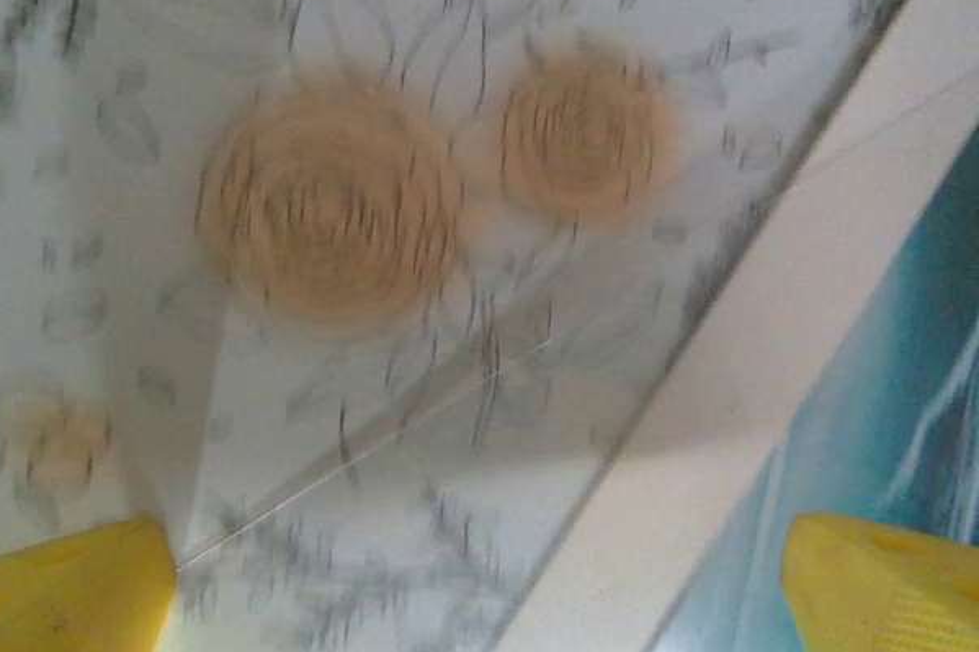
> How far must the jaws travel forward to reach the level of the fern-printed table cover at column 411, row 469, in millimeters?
11 mm along the approach axis.
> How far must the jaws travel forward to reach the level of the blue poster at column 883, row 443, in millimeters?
26 mm along the approach axis.
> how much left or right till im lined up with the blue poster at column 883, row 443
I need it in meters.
Estimate: 0.077 m right.
